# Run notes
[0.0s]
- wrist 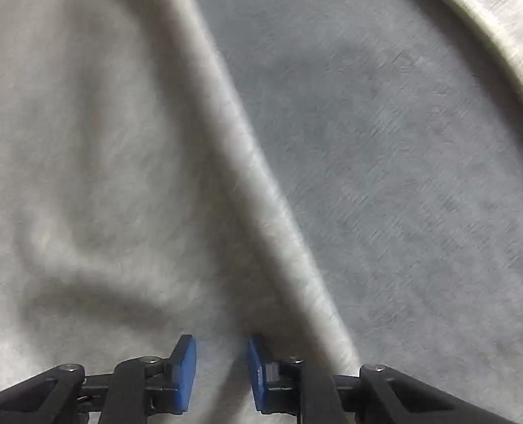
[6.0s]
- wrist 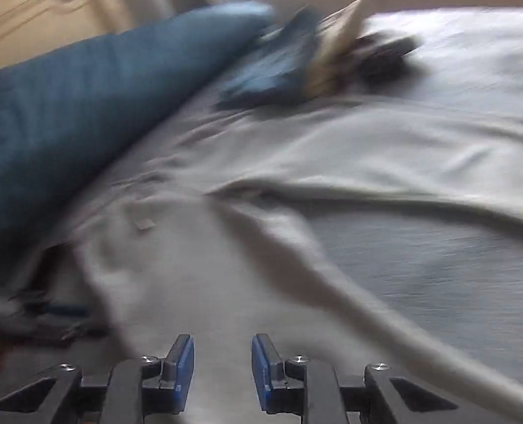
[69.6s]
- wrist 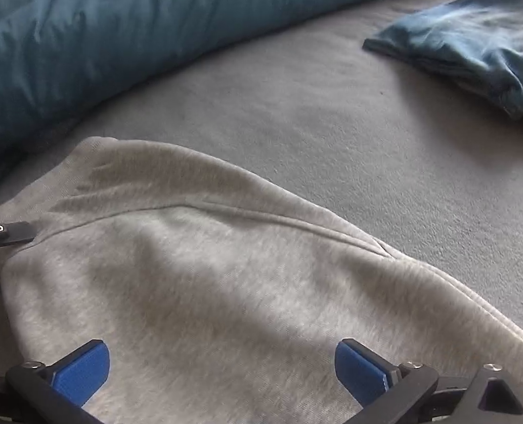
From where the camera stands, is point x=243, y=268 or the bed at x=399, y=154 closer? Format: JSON {"value": "point x=243, y=268"}
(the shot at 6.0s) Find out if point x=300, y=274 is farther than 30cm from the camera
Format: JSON {"value": true}
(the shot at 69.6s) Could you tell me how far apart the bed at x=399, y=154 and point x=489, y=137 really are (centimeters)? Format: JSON {"value_cm": 9.1}
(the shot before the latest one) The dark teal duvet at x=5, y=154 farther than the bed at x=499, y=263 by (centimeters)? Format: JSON {"value_cm": 30.6}
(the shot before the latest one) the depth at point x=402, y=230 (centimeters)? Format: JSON {"value_cm": 35.6}
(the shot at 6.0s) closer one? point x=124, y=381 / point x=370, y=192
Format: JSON {"value": "point x=124, y=381"}
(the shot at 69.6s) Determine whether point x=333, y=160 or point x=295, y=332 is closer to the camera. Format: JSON {"value": "point x=295, y=332"}
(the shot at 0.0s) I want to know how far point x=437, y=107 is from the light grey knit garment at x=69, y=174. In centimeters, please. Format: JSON {"value_cm": 15.3}
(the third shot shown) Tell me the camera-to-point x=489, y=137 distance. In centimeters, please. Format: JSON {"value_cm": 27.4}
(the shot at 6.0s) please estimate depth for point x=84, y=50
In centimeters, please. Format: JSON {"value_cm": 84.1}
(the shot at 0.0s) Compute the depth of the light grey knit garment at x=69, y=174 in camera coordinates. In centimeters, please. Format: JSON {"value_cm": 12.2}
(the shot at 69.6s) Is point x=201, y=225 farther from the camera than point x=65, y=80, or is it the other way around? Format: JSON {"value": "point x=65, y=80"}
